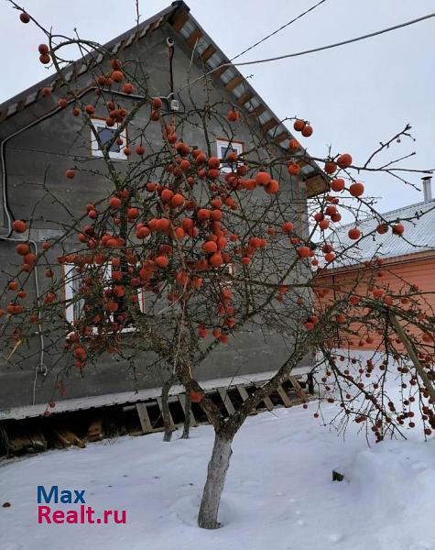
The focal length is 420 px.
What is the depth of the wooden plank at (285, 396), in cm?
734.4
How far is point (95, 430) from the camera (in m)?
6.05
